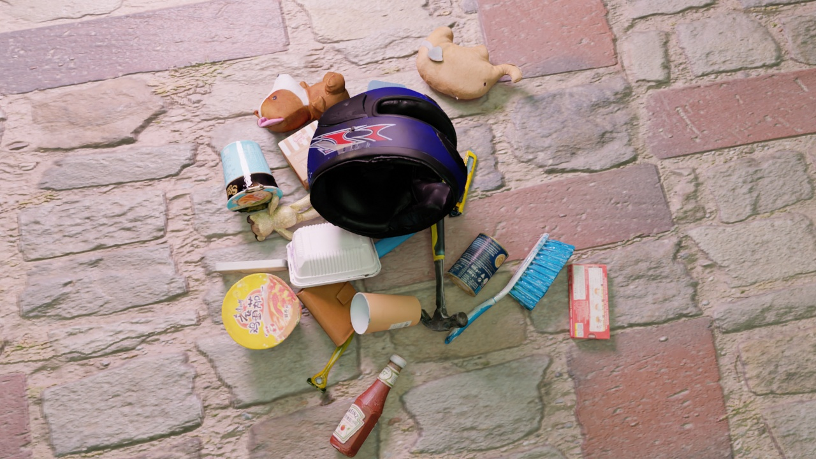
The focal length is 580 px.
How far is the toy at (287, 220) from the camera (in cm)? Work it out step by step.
Edge pixels: (255, 237), (309, 196)
Real size across the view ~ 13.7 cm
Apparent size = sqrt((309 - 255)**2 + (237 - 196)**2) = 68 px
Depth = focal length * real size / apparent size = 580 * 13.7 / 68 = 116.9 cm
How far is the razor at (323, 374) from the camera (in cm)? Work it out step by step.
Edge pixels: (352, 333), (321, 392)
Real size across the view ~ 12.9 cm
Apparent size = sqrt((352 - 321)**2 + (392 - 333)**2) = 67 px
Depth = focal length * real size / apparent size = 580 * 12.9 / 67 = 111.7 cm
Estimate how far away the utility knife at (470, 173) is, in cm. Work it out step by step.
Edge pixels: (473, 151), (456, 216)
Real size across the view ~ 14.2 cm
Apparent size = sqrt((473 - 456)**2 + (216 - 151)**2) = 67 px
Depth = focal length * real size / apparent size = 580 * 14.2 / 67 = 122.9 cm
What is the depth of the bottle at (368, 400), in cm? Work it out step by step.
Edge pixels: (401, 356), (339, 451)
Real size across the view ~ 21.6 cm
Apparent size = sqrt((401 - 339)**2 + (451 - 356)**2) = 113 px
Depth = focal length * real size / apparent size = 580 * 21.6 / 113 = 110.9 cm
